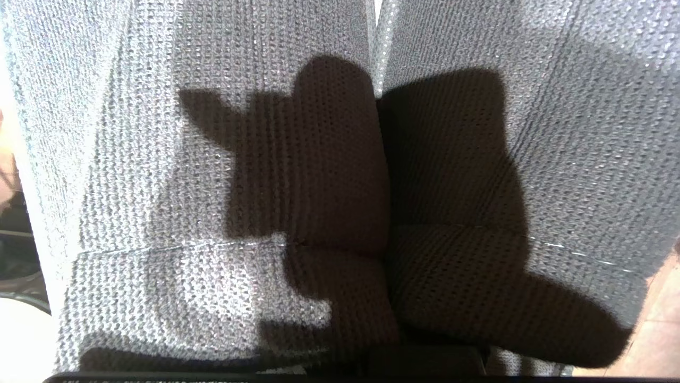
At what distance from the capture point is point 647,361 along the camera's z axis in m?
0.54

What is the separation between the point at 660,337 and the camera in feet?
1.71

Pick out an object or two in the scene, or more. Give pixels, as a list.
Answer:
- slippers [159,159]
